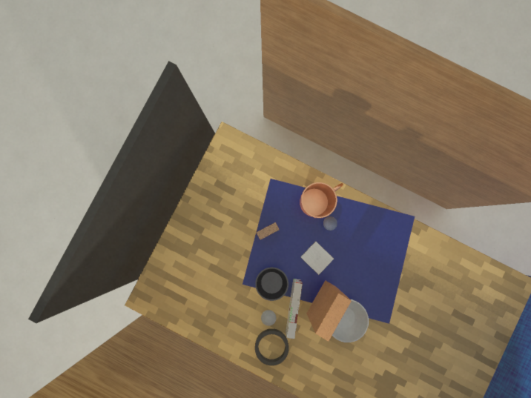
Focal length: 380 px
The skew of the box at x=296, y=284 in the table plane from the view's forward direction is 11°.
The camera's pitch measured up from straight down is 4°.
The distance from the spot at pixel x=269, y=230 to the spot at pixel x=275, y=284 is 16 cm.
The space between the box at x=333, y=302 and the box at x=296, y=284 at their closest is 3 cm.
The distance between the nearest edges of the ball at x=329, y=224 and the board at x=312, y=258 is 5 cm.
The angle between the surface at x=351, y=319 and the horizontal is 2°.
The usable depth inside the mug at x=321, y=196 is 10 cm.
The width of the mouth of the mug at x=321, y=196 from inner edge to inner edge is 9 cm.
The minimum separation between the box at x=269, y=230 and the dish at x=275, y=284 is 8 cm.
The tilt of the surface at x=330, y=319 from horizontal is 0°.
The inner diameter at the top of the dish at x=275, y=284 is 9 cm.
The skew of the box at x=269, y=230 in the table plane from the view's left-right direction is 28°.
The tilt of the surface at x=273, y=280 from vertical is 90°.
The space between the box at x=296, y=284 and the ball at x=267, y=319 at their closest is 3 cm.
